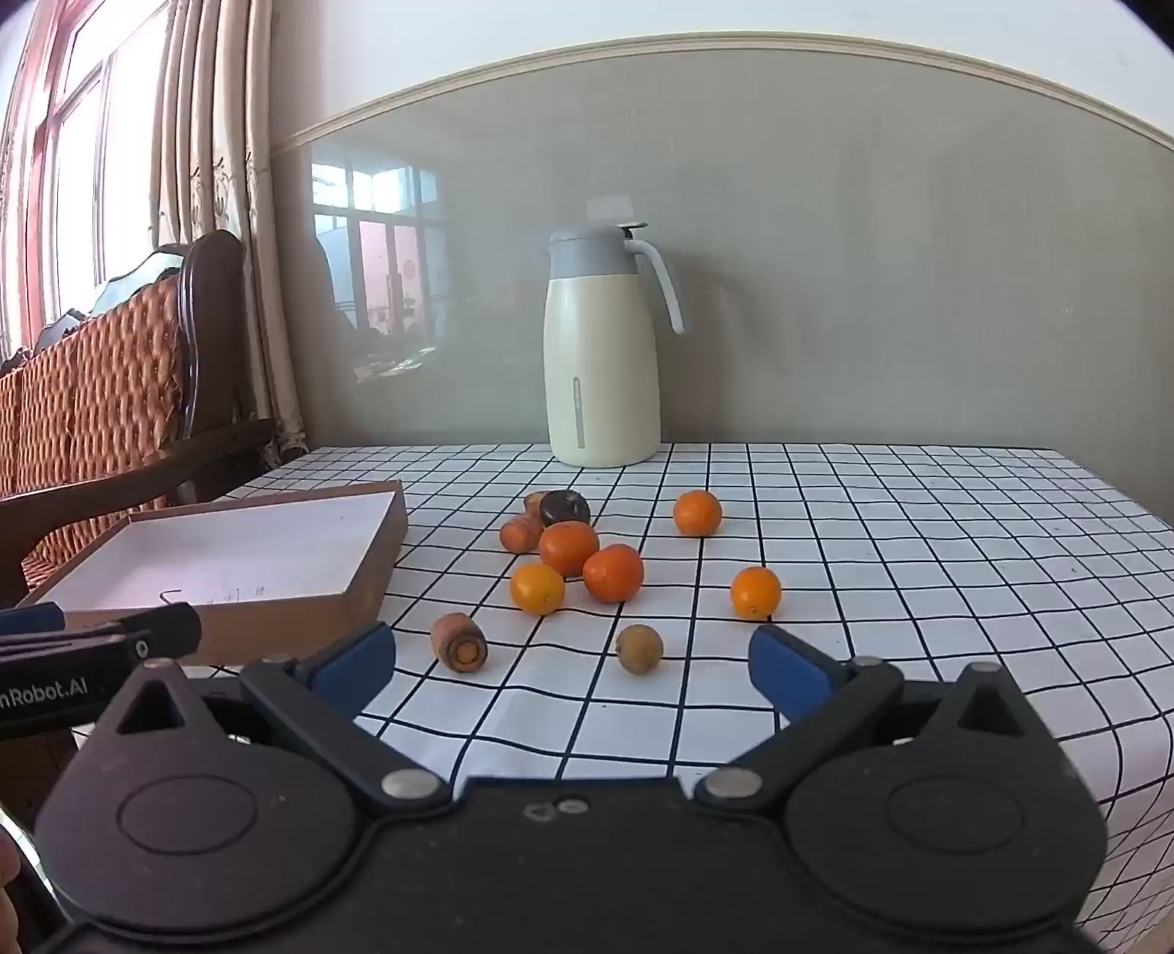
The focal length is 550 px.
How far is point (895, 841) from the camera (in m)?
0.041
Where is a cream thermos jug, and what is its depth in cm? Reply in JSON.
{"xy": [602, 353], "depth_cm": 57.1}
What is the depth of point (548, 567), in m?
0.342
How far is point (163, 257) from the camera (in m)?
0.712
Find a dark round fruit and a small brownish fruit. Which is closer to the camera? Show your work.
Dark round fruit: pixel (566, 507), depth ≈ 44.1 cm
Small brownish fruit: pixel (639, 648), depth ≈ 26.9 cm
Comparison: 26.9 < 44.1
Answer: small brownish fruit
